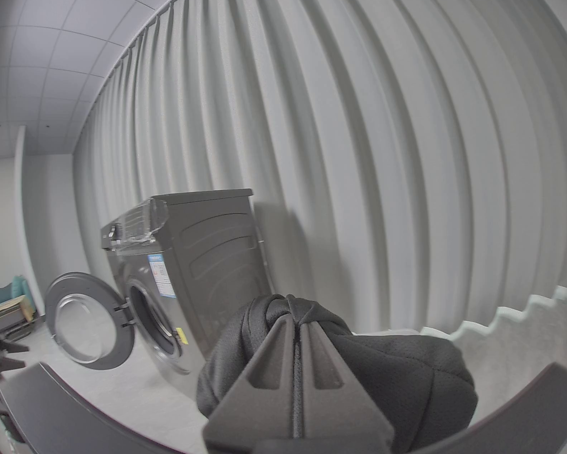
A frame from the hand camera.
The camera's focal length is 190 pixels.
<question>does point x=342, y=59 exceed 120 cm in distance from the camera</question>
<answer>Nope.</answer>
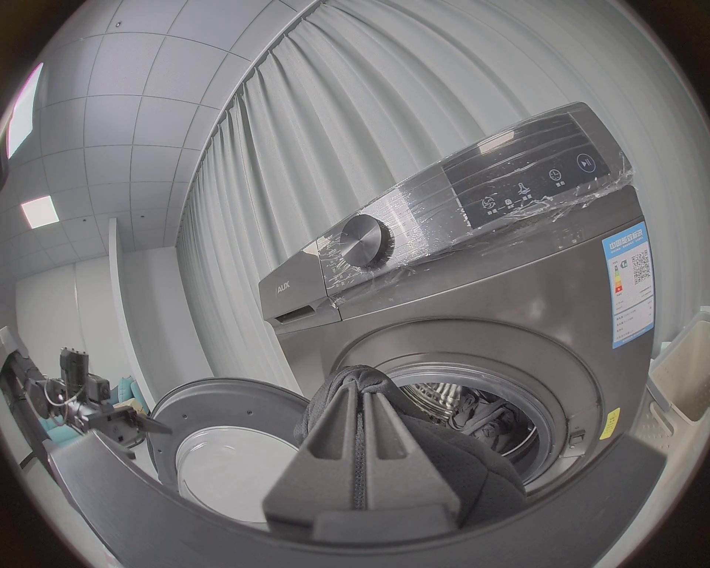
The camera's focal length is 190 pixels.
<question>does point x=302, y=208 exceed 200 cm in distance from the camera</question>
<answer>Nope.</answer>
